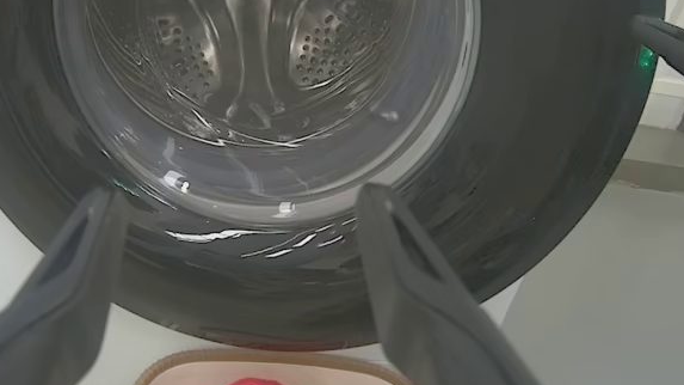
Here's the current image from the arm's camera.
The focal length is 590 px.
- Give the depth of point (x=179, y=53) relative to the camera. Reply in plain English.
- Along the camera's viewing axis, point (x=179, y=53) is 475 millimetres out.
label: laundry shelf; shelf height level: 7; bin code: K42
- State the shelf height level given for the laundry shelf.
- The shelf height level for the laundry shelf is 7.
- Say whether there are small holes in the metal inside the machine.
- Yes, there are
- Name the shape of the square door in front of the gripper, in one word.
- Round
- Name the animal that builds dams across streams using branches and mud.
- The beaver
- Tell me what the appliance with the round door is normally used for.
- Washing clothes
